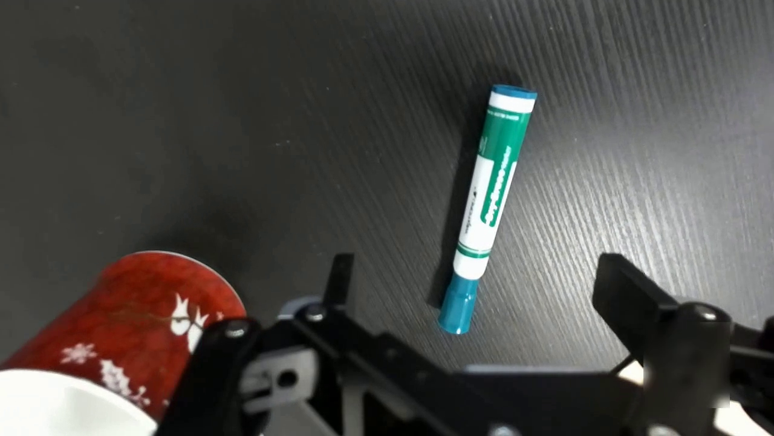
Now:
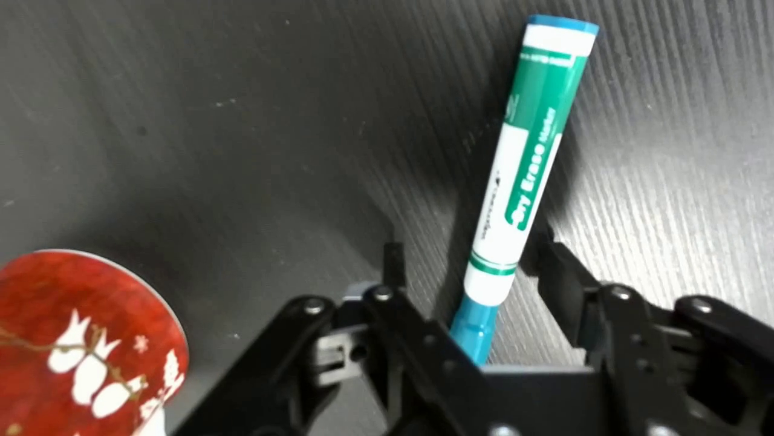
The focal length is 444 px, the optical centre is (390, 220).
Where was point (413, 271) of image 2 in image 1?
[416, 257]
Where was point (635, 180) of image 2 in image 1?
[569, 189]
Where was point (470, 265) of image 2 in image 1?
[457, 252]
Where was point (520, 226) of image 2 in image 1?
[491, 224]
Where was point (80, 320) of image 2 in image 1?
[182, 300]
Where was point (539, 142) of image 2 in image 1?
[501, 168]
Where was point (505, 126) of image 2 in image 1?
[479, 157]
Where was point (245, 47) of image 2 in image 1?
[297, 105]
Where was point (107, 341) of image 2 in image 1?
[201, 315]
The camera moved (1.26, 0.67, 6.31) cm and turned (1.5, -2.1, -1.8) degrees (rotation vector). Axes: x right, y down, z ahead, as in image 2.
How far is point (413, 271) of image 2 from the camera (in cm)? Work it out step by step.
Same point in image 1: (416, 257)
Lens distortion: small
Corrected for the turn = (416, 257) rotated by (-1.5, 2.1, 1.8) degrees = (431, 270)
Parallax in x = 431 − 413 = 18 px
Pixels from centre = 431 − 390 = 41 px
Depth = (focal length × move right − pixels from centre × move ahead) / parallax = (444 × 1.26 − 41 × 6.31) / 18 = (559.44 − 258.71) / 18 = 300.73 / 18 = 16.7 cm
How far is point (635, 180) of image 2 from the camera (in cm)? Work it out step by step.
Same point in image 1: (569, 189)
Lens distortion: small
Corrected for the turn = (569, 189) rotated by (-1.5, 2.1, 1.8) degrees = (589, 206)
Parallax in x = 589 − 635 = -46 px
Pixels from centre = 589 − 390 = 199 px
Depth = (focal length × move right − pixels from centre × move ahead) / parallax = (444 × 1.26 − 199 × 6.31) / (-46) = (559.44 − 1255.69) / (-46) = -696.25 / (-46) = 15.1 cm
